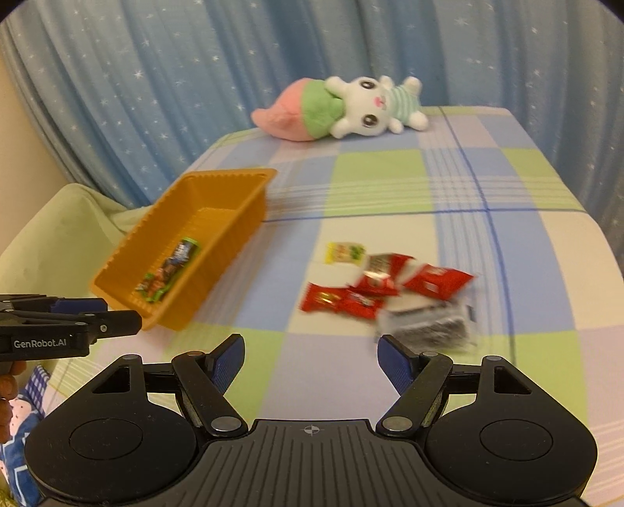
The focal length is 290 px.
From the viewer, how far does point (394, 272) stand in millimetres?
281

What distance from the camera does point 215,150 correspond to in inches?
28.44

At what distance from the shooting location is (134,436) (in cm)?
4.6

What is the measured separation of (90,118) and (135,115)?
0.306 metres

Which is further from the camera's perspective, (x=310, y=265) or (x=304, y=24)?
(x=304, y=24)

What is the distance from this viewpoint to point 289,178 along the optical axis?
49.0cm

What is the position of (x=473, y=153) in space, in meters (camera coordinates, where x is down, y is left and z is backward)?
(-0.192, -0.269, -0.401)

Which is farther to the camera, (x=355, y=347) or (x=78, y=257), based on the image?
(x=78, y=257)

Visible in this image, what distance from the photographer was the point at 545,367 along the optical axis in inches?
7.14

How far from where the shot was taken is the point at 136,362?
77mm

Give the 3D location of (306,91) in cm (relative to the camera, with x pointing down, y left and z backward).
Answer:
(-34.2, 0.9, -48.6)

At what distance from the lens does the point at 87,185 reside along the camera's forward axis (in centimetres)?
108.9

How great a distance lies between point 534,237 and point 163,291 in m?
0.483

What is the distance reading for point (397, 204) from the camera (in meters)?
0.370

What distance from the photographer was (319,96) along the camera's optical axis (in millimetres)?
485

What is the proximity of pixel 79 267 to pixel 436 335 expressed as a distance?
1400 millimetres

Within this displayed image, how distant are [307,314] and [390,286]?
90 mm

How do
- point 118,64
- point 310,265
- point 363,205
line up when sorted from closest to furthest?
point 310,265 → point 363,205 → point 118,64

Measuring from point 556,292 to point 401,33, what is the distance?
679mm

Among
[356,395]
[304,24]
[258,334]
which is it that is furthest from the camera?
[304,24]

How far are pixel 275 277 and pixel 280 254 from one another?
1.46 inches

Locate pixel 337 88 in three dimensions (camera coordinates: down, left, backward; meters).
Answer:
(-0.347, -0.051, -0.480)

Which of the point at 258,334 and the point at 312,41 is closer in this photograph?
the point at 258,334
